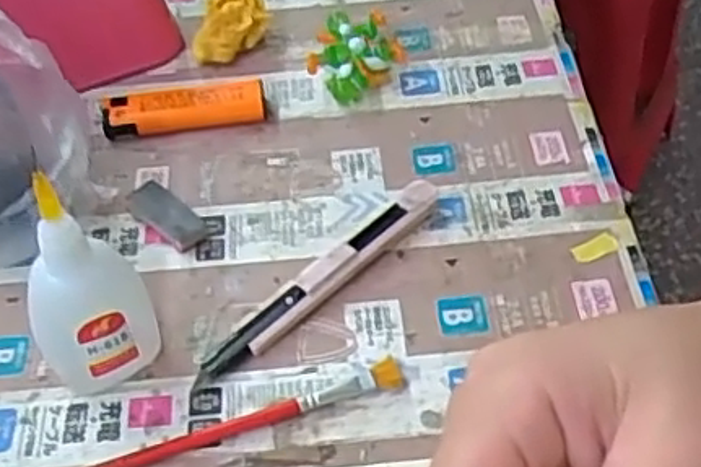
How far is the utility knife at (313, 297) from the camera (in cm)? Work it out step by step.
Edges: (193, 387), (433, 188)
Actual span across the line of sight ≈ 13.2 cm
Span in pixels = √((433 − 193)² + (387 − 188)²) = 312 px
Focal length ≈ 940 px
Distance from the camera = focal length × actual span ÷ span in pixels = 940 × 13.2 ÷ 312 = 39.8 cm
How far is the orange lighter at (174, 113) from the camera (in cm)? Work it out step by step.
Edges: (101, 119), (267, 99)
Actual span across the line of sight ≈ 8.3 cm
Span in pixels = √((267 − 101)² + (119 − 99)²) = 167 px
Distance from the camera = focal length × actual span ÷ span in pixels = 940 × 8.3 ÷ 167 = 46.7 cm
